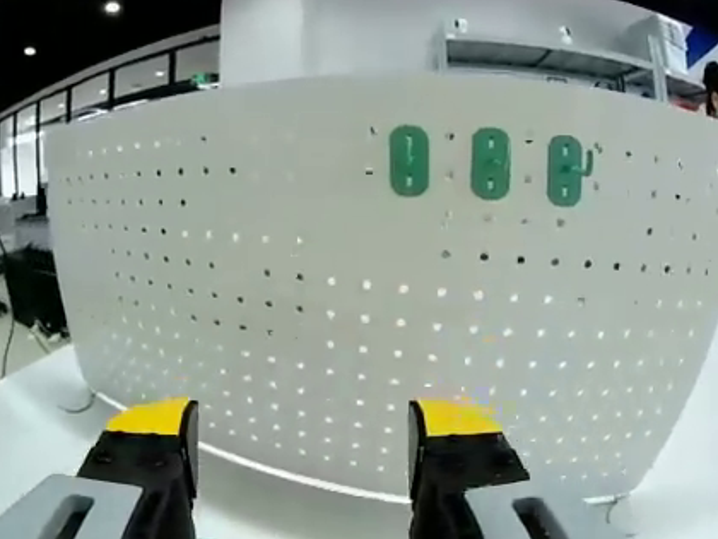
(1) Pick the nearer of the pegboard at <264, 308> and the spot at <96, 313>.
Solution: The pegboard at <264, 308>.
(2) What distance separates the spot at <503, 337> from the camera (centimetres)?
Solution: 24.0 centimetres.
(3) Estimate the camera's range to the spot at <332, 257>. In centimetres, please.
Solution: 25.0 centimetres.
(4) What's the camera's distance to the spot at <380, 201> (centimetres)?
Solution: 23.1 centimetres.
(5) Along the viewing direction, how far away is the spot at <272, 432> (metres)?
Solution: 0.317 metres.
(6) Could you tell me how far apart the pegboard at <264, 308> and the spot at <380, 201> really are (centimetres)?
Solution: 12.4 centimetres.
